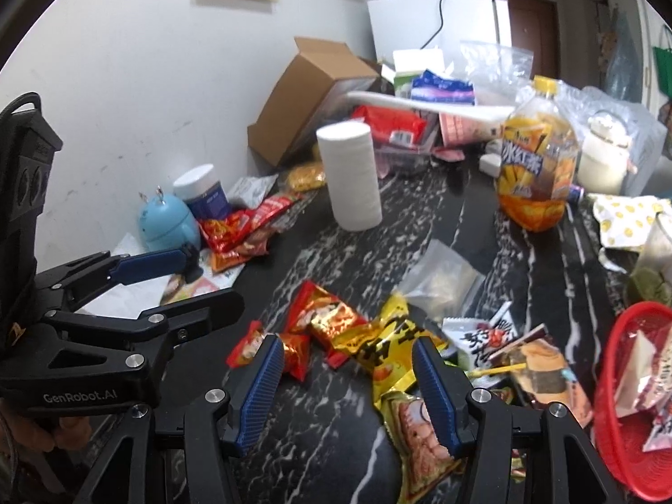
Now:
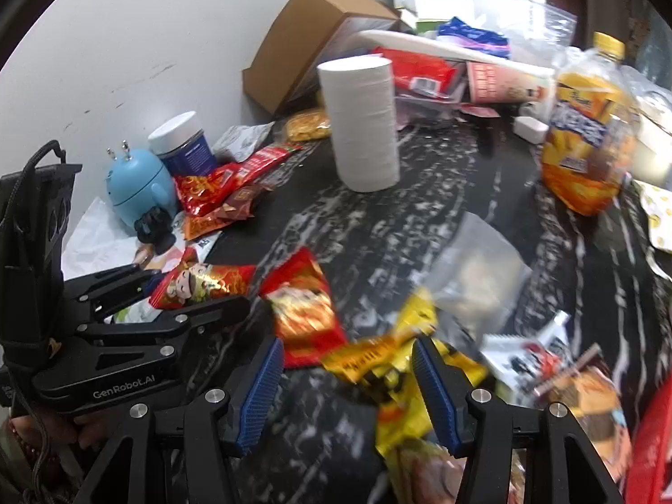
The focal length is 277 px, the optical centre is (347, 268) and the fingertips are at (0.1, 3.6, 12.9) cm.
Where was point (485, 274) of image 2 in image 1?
[445, 280]
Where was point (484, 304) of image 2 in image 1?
[444, 299]
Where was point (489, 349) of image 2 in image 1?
[448, 327]
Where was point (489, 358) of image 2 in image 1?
[448, 333]
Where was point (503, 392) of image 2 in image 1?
[462, 357]
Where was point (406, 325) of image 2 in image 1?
[387, 314]
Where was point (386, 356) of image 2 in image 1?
[375, 334]
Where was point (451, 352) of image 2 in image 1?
[420, 330]
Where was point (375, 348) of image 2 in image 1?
[368, 332]
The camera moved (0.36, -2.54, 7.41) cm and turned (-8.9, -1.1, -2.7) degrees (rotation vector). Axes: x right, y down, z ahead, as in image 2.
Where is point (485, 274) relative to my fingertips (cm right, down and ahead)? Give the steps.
Same point in image 1: (445, 280)
Lens distortion: too large to triangulate
Depth by eye ≈ 15.4 cm
Right of the camera ≈ 8.4 cm
Down from the camera ≈ 0.4 cm
From the fingertips = (right, down, depth) - fingertips = (8.4, 0.4, 15.4) - (0.1, 3.6, 12.9) = (8.3, -3.2, 2.5) cm
Between the fingers? no
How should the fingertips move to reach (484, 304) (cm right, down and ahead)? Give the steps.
Same point in image 1: (444, 299)
Lens distortion: large, but it mostly cancels out here
Without the rotation = (444, 299) rotated by (8.9, 1.1, 2.7) degrees = (449, 261)
Parallax in y = 261 - 304 = -43 px
Pixels from centre = 261 - 268 = -7 px
Depth = (focal length × move down - pixels from centre × move ahead) / parallax = (277 × (-2.54) - (-7) × 7.41) / (-43) = (-703.58 - (-51.87)) / (-43) = -651.71 / (-43) = 15.2 cm
Right of the camera ≈ 8.3 cm
Down from the camera ≈ 2.1 cm
From the fingertips = (right, down, depth) - fingertips = (8.3, 2.1, 15.2) - (0.1, 3.6, 12.9) = (8.2, -1.5, 2.3) cm
Between the fingers? no
